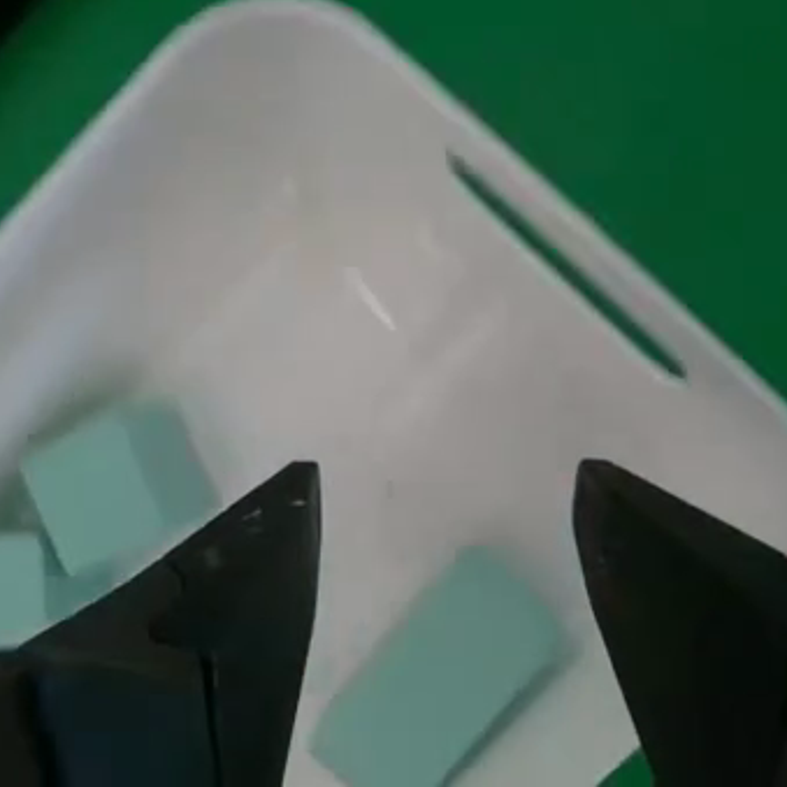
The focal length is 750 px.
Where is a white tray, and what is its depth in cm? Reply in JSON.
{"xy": [256, 265], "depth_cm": 20.3}
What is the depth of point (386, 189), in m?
0.20
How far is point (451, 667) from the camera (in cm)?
17.9
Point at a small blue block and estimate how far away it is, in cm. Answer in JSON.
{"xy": [121, 488], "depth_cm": 17.9}
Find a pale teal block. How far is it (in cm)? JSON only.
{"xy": [472, 651], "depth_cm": 17.9}
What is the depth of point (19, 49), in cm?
21.9
